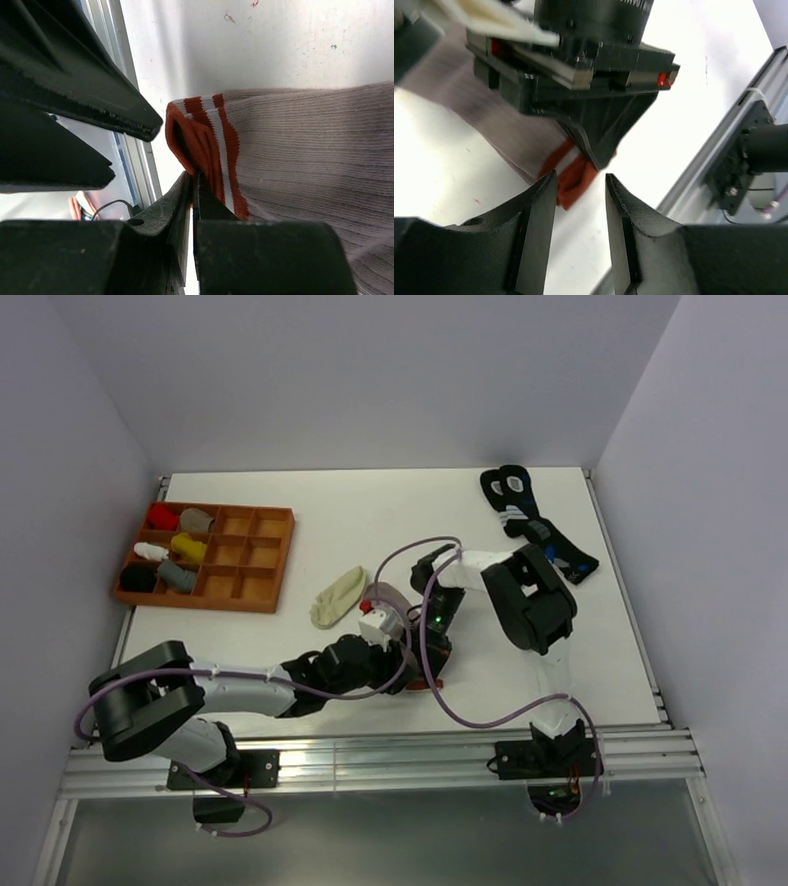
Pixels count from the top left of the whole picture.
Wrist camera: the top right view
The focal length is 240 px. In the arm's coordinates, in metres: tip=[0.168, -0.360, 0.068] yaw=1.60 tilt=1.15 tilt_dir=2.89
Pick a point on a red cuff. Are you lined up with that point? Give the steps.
Red cuff: at (572, 175)
Where the gripper would land if lowered vertically: (546, 181)
Gap right in the picture ~ 0.016 m
Gap up in the picture ~ 0.005 m
Picture right, in the arm's axes = (cos(yaw), sin(yaw)) = (cos(1.60), sin(1.60)) = (-0.029, 1.000)
Picture up, in the arm's axes = (-sin(yaw), cos(yaw)) = (-1.000, -0.029)
Move = gap right * picture right + gap up * picture up = 0.016 * (-0.029, 1.000) + 0.005 * (-1.000, -0.029) = (-0.005, 0.016) m
New position = tip + move = (0.168, -0.360) + (-0.005, 0.016) = (0.163, -0.344) m
Distance to move = sqrt((-0.005)**2 + 0.016**2) = 0.017 m
Lined up (within 0.02 m)? 0.017 < 0.02, so yes
